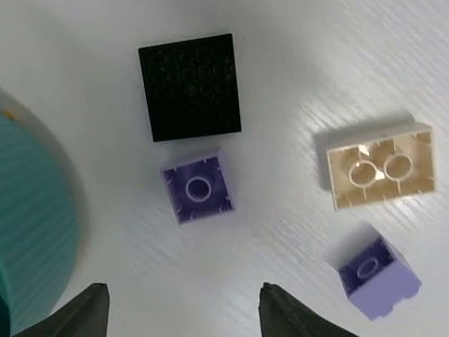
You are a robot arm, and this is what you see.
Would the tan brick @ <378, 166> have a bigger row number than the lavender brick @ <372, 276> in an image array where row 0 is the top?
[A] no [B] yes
A
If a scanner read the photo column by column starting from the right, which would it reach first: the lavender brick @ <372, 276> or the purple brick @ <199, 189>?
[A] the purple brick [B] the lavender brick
B
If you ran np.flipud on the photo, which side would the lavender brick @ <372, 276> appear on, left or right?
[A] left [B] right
B
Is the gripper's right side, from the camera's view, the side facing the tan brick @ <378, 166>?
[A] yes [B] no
A
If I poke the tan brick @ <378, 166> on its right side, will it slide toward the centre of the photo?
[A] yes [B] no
A
